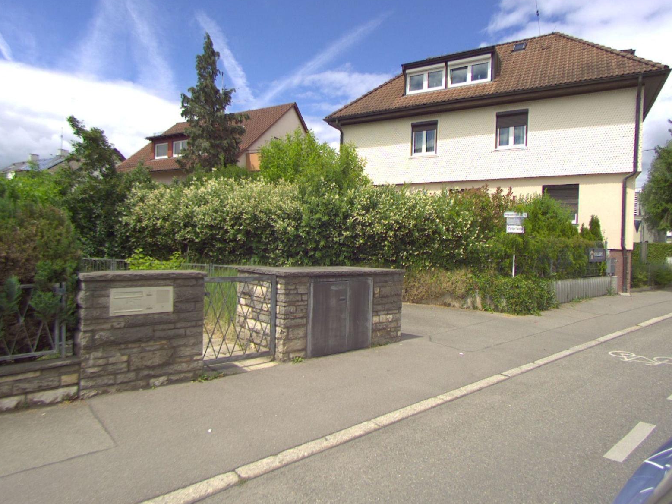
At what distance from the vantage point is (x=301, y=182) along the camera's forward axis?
1162 cm

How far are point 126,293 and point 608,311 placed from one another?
10.6m

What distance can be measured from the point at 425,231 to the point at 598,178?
880 cm

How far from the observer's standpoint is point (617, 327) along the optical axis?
8.67 metres

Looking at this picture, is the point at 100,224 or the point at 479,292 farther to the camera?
the point at 100,224

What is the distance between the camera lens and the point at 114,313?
407cm

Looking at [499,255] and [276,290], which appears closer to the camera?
[276,290]

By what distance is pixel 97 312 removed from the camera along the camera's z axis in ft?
12.9

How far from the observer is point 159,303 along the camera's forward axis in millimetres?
4372

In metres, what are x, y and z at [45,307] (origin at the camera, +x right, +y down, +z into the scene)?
(-2.61, 0.48, 3.74)

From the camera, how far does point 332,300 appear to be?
19.7 ft

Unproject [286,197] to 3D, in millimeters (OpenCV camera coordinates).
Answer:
(-1368, -1424, 11641)

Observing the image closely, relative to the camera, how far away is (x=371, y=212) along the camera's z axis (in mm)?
10756

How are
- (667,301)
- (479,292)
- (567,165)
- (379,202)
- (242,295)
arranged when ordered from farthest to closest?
(567,165) → (667,301) → (379,202) → (479,292) → (242,295)

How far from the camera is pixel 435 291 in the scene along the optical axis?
10545 mm

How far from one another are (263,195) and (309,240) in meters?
1.72

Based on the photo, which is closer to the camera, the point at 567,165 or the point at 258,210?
the point at 258,210

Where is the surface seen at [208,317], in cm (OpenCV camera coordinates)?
(-215, 106, 711)

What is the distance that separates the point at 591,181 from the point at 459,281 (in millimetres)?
8540

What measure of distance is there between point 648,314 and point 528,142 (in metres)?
8.00

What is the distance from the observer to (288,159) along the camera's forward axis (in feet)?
50.4

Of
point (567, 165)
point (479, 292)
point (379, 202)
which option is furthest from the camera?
point (567, 165)

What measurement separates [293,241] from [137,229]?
17.0 feet
